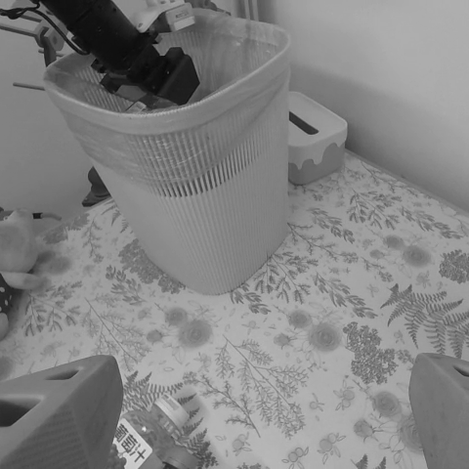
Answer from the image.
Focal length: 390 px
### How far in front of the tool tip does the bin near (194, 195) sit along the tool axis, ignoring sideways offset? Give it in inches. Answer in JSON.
{"answer_in": 12.8}

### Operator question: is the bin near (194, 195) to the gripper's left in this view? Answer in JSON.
{"answer": true}

